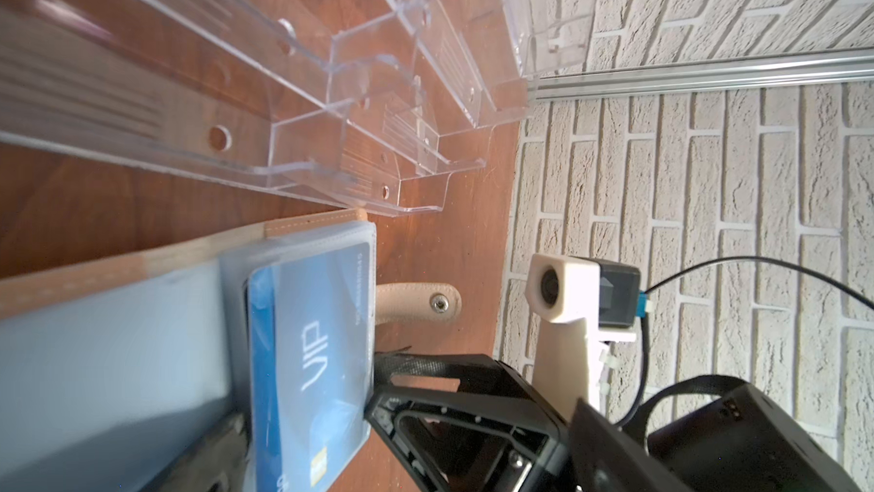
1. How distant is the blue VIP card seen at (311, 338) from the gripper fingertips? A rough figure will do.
about 4 centimetres
